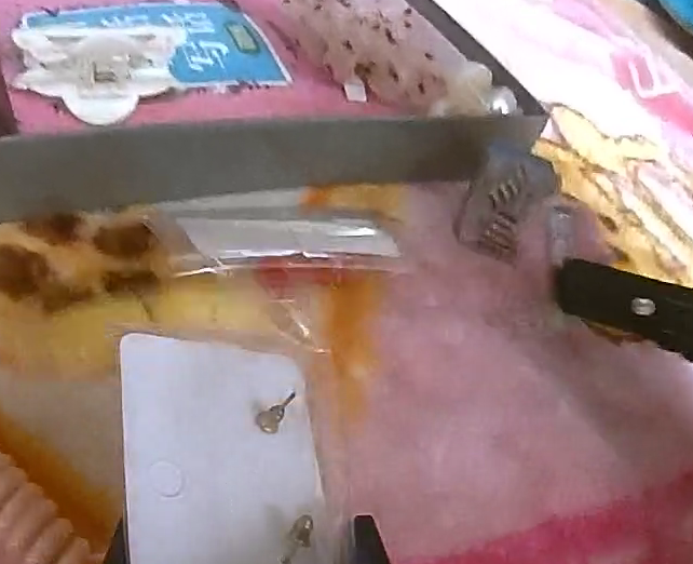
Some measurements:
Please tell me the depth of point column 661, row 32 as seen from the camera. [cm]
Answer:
about 69.4 cm
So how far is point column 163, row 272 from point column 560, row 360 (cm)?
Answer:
about 15.1 cm
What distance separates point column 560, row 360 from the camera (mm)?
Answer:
about 249 mm
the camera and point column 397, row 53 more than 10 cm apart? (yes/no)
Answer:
yes
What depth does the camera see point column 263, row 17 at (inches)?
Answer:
about 14.2 in
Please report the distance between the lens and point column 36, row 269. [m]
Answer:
about 0.199 m
